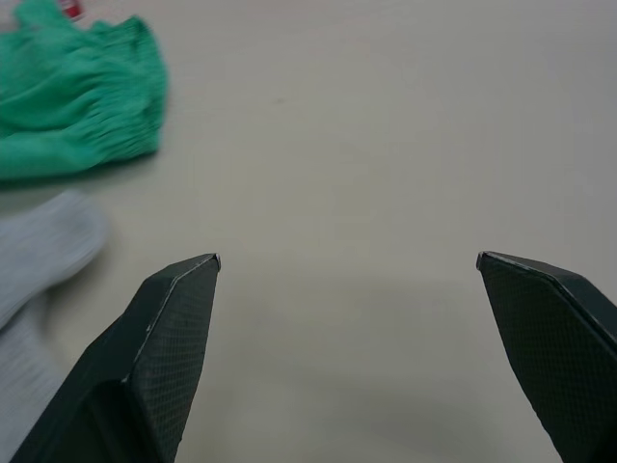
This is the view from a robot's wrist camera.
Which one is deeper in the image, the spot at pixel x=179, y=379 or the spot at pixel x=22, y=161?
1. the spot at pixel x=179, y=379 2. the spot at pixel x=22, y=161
2. the spot at pixel x=22, y=161
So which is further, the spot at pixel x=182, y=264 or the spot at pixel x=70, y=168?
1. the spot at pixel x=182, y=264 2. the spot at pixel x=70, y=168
2. the spot at pixel x=70, y=168
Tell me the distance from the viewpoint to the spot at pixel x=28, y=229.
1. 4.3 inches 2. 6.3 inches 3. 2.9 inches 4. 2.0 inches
2. 6.3 inches
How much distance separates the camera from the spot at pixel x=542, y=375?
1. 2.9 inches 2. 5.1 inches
1. 2.9 inches
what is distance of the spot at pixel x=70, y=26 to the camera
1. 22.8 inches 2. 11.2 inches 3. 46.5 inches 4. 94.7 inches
2. 11.2 inches
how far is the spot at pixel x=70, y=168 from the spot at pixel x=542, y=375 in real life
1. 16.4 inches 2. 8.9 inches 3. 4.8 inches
2. 8.9 inches
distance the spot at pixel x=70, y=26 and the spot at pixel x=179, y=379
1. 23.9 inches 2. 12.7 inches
2. 12.7 inches
